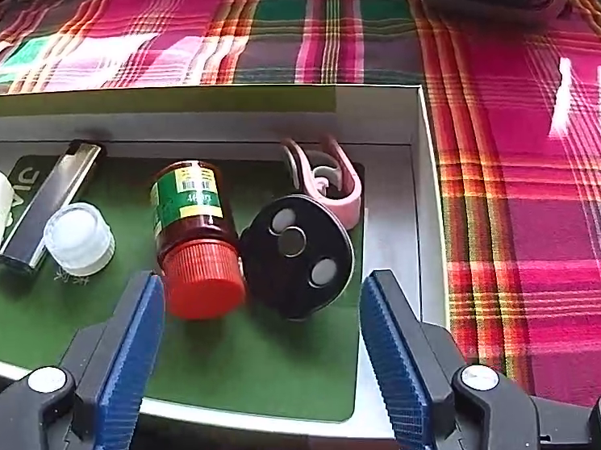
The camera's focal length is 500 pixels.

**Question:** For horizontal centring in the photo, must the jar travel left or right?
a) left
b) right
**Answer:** b

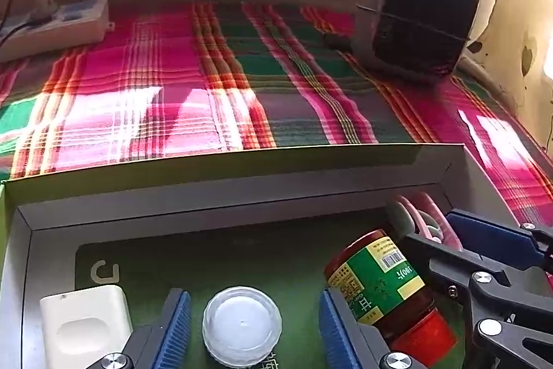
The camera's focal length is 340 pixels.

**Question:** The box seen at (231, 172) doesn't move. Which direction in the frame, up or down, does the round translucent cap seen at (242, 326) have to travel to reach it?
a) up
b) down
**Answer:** a

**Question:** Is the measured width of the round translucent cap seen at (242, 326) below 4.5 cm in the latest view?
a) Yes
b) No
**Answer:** a

